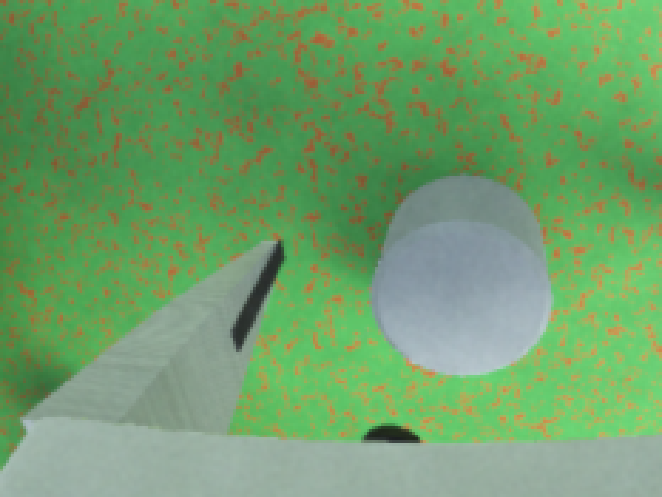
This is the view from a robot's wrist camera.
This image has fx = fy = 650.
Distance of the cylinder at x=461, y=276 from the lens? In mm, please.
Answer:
The cylinder at x=461, y=276 sits about 105 millimetres away.
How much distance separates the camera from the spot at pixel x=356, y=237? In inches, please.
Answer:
It's 5.2 inches away.
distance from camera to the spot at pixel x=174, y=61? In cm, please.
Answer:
It's 12.5 centimetres away.
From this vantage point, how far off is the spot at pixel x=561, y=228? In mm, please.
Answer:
About 122 millimetres from the camera.
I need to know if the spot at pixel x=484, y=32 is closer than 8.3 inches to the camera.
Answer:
Yes.
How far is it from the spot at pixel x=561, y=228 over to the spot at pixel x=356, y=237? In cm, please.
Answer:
Estimated: 4.2 centimetres.
